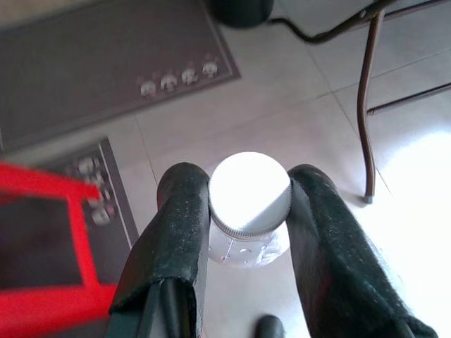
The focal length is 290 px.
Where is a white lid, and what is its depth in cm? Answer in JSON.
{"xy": [249, 188], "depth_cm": 9.2}
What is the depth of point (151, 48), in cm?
89.5
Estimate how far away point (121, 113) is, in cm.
85.1
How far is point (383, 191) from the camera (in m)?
0.762
